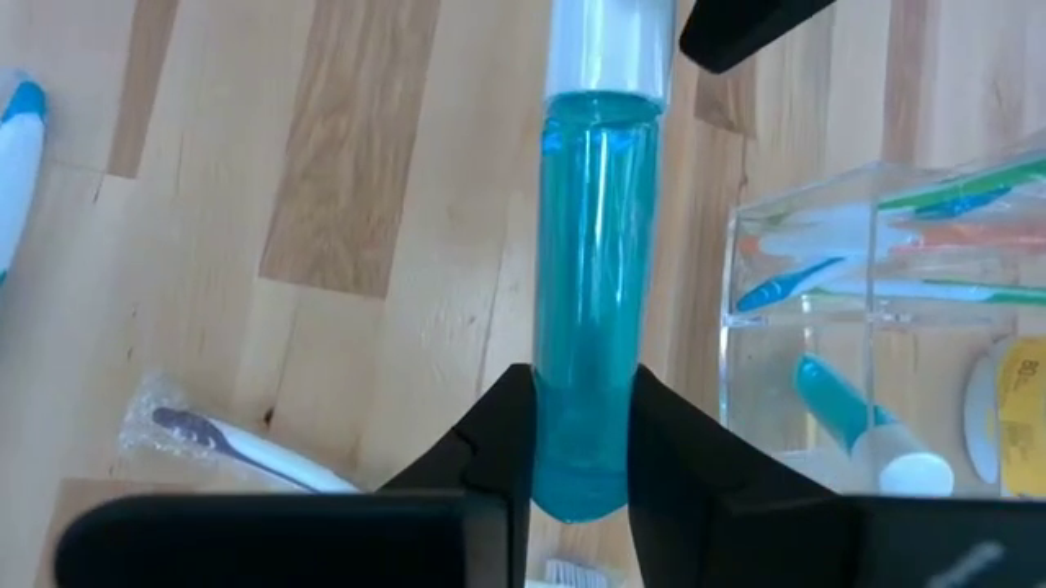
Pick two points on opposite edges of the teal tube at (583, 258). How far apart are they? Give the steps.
Actual size ≈ 2.0 cm
Edge pixels: (537, 255), (650, 264)
Size in the image = √((650 - 537)² + (264 - 255)²) = 113 px
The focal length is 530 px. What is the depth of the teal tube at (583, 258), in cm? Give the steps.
Distance = focal length × actual size / size in the image = 530 × 2.0 / 113 = 9.4 cm
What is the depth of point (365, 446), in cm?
20.1
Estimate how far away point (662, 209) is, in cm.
25.4
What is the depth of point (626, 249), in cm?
8.9
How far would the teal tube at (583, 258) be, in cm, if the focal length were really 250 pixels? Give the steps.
Distance = focal length × actual size / size in the image = 250 × 2.0 / 113 = 4.4 cm
